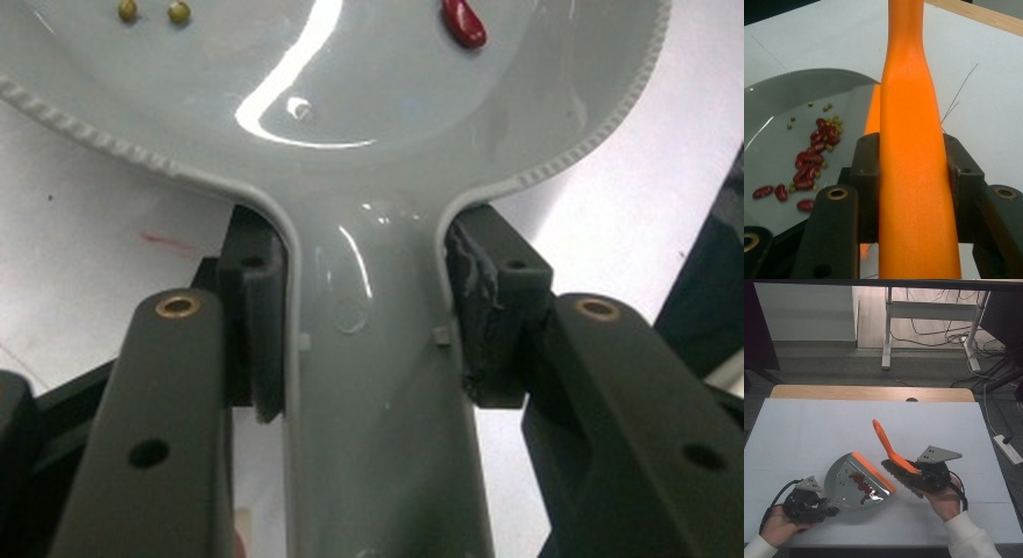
### Who's farther from the camera here, point x=638, y=54 or point x=558, y=312?
point x=638, y=54

### how far is point x=224, y=68 from point x=30, y=221 in real life
approximately 5.6 cm

### If I'm looking through this camera, how far away is point x=161, y=82?
approximately 10.0 cm

### What's the depth of point x=30, y=221 in this frame?
approximately 10.8 cm

### Which of point x=414, y=207 and point x=193, y=237 is at the front, depth-wise?
point x=414, y=207

### What's the distance between point x=414, y=207 and point x=558, y=312?
approximately 3.3 cm

### Tell me how far into the scene point x=224, y=68 sits, measured from the camera.
approximately 10.6 cm

